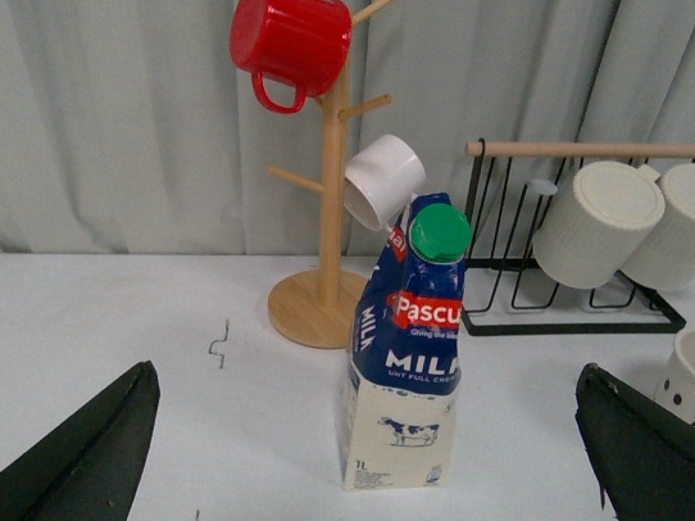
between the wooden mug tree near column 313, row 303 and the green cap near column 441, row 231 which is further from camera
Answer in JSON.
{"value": "wooden mug tree"}
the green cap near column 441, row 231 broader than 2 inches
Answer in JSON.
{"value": false}
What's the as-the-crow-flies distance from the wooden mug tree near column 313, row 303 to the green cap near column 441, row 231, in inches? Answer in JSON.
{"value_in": 10.9}
